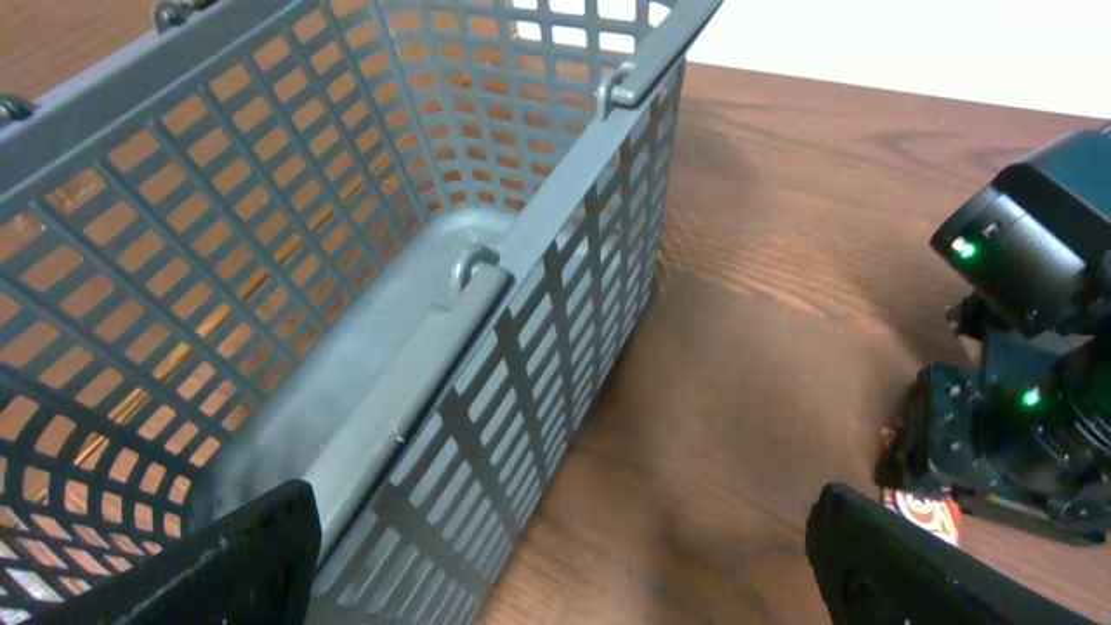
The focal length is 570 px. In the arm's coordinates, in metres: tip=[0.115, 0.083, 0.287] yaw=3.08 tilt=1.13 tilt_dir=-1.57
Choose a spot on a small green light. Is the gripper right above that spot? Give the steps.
Small green light: pixel (962, 245)
Spot straight below the gripper: below the image
Error right in the image ≈ 0.164 m
Error up in the image ≈ 0.143 m
Image right, in the arm's axes = (cos(yaw), sin(yaw)) = (cos(3.08), sin(3.08)) = (-0.998, 0.062)
Image up, in the arm's axes = (-sin(yaw), cos(yaw)) = (-0.062, -0.998)
Move = error right × image right + error up × image up = 0.164 × (-0.998, 0.062) + 0.143 × (-0.062, -0.998) = (-0.173, -0.133) m
New position = tip + move = (0.115, 0.083) + (-0.173, -0.133) = (-0.058, -0.050) m
Length of the move = √((-0.173)² + (-0.133)²) = 0.218 m
Lined up (within 0.02 m)? 0.218 ≥ 0.02, so no
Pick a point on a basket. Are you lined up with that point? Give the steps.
Basket: pixel (334, 191)
Spot straight below the gripper: below the image
Error right in the image ≈ -0.197 m
Error up in the image ≈ 0.306 m
Image right, in the arm's axes = (cos(yaw), sin(yaw)) = (cos(3.08), sin(3.08)) = (-0.998, 0.062)
Image up, in the arm's axes = (-sin(yaw), cos(yaw)) = (-0.062, -0.998)
Move = error right × image right + error up × image up = -0.197 × (-0.998, 0.062) + 0.306 × (-0.062, -0.998) = (0.178, -0.318) m
New position = tip + move = (0.115, 0.083) + (0.178, -0.318) = (0.293, -0.235) m
Length of the move = √(0.178² + (-0.318)²) = 0.364 m
Lined up (within 0.02 m)? 0.364 ≥ 0.02, so no
